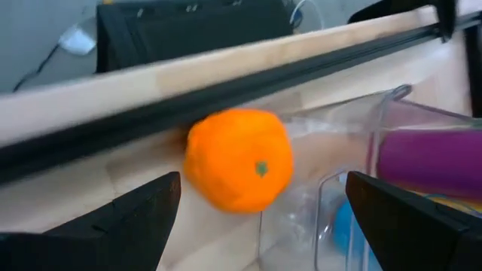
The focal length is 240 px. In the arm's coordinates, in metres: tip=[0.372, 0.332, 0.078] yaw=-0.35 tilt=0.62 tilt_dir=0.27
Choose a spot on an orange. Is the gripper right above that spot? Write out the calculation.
Orange: pixel (239, 159)
Spot straight below the gripper: (232, 171)
Offset right in the image ≈ 0.005 m
Offset up in the image ≈ 0.007 m
Image right, in the arm's axes = (cos(yaw), sin(yaw)) = (cos(-0.35), sin(-0.35)) = (0.939, -0.343)
Image up, in the arm's axes = (-sin(yaw), cos(yaw)) = (0.343, 0.939)
Move = offset right × image right + offset up × image up = 0.005 × (0.939, -0.343) + 0.007 × (0.343, 0.939) = (0.007, 0.005) m
New position = tip + move = (0.372, 0.332) + (0.007, 0.005) = (0.379, 0.337) m
Distance to move = √(0.007² + 0.005²) = 0.009 m
Lined up (within 0.02 m)? 0.009 < 0.02, so yes
